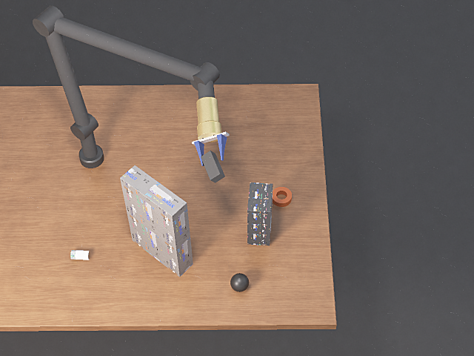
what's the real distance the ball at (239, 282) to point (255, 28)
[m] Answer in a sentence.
The real-world distance between the ball at (239, 282) and point (255, 28) is approximately 2.15 meters.

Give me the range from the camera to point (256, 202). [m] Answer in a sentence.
In this image, the depth of point (256, 202) is roughly 2.38 meters.

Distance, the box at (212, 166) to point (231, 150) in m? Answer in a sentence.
Going straight from the box at (212, 166) to point (231, 150) covers 0.47 meters.

